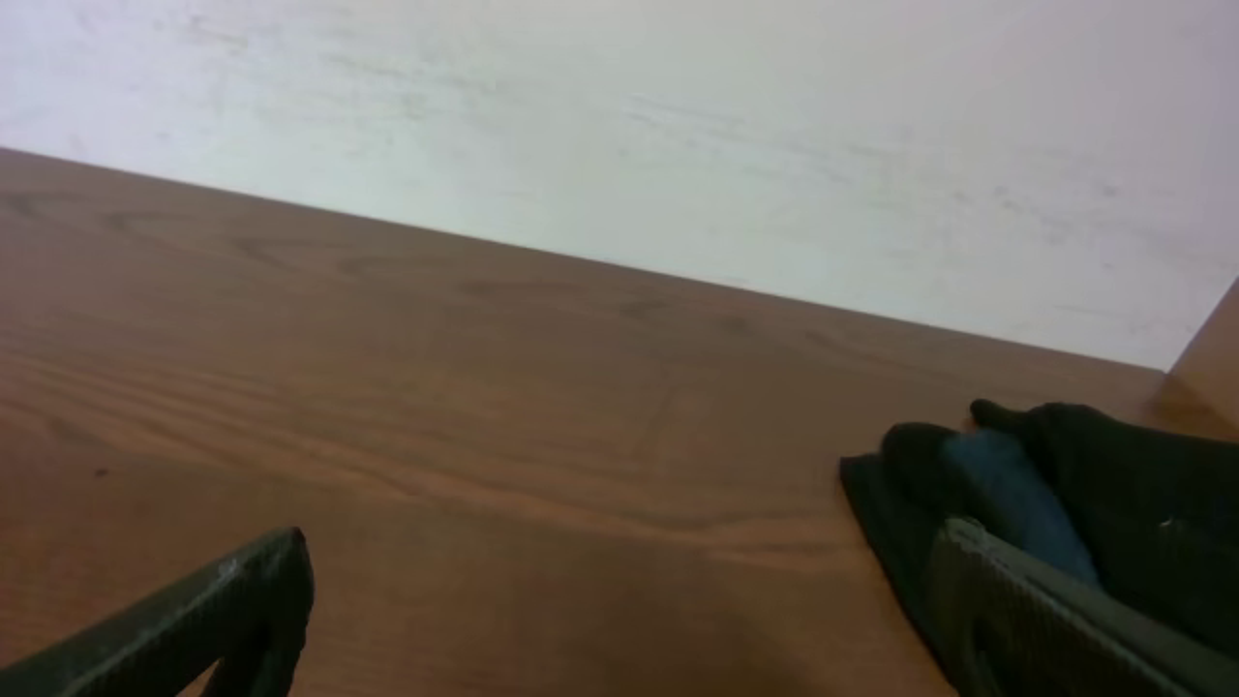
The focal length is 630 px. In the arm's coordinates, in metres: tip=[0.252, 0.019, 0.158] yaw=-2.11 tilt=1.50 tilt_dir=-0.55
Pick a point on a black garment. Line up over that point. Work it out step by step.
Black garment: pixel (1143, 483)
Where the gripper would land: below the picture
Offset right in the picture ~ 0.336 m
Offset up in the picture ~ 0.224 m
Picture right, in the arm's axes = (cos(yaw), sin(yaw)) = (cos(-2.11), sin(-2.11)) = (-0.513, -0.858)
Picture up, in the arm's axes = (-sin(yaw), cos(yaw)) = (0.858, -0.513)
Move = offset right * picture right + offset up * picture up = 0.336 * (-0.513, -0.858) + 0.224 * (0.858, -0.513) = (0.020, -0.403) m
Target = tip + move = (0.252, 0.019) + (0.020, -0.403) = (0.272, -0.384) m
Length of the move = sqrt(0.020**2 + (-0.403)**2) = 0.403 m
Lined up already (within 0.02 m)? 0.403 >= 0.02, so no
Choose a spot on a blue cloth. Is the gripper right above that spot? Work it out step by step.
Blue cloth: pixel (1017, 506)
Where the gripper would land: below the picture
Offset right in the picture ~ 0.250 m
Offset up in the picture ~ 0.205 m
Picture right, in the arm's axes = (cos(yaw), sin(yaw)) = (cos(-2.11), sin(-2.11)) = (-0.513, -0.858)
Picture up, in the arm's axes = (-sin(yaw), cos(yaw)) = (0.858, -0.513)
Move = offset right * picture right + offset up * picture up = 0.250 * (-0.513, -0.858) + 0.205 * (0.858, -0.513) = (0.048, -0.320) m
Target = tip + move = (0.252, 0.019) + (0.048, -0.320) = (0.300, -0.301) m
Length of the move = sqrt(0.048**2 + (-0.320)**2) = 0.324 m
Lined up (within 0.02 m)? 0.324 >= 0.02, so no
